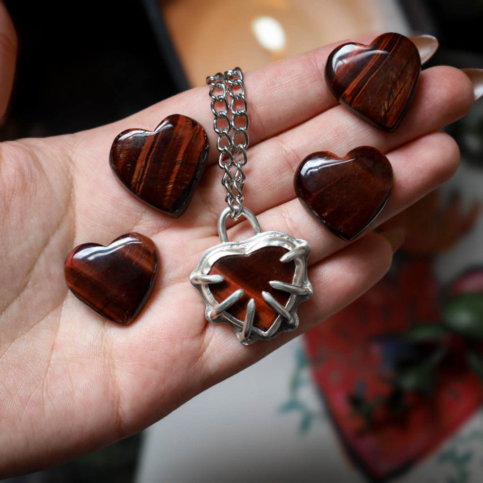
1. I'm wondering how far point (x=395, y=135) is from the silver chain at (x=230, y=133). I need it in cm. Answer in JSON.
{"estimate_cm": 5}
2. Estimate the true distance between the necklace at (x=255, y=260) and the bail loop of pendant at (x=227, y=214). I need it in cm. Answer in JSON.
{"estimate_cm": 2}
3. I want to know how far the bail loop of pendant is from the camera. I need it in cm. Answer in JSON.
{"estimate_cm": 20}
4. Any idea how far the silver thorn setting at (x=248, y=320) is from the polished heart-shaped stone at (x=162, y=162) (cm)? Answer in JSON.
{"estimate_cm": 5}
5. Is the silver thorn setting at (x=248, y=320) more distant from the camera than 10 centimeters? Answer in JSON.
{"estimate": true}
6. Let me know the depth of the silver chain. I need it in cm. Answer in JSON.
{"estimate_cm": 21}
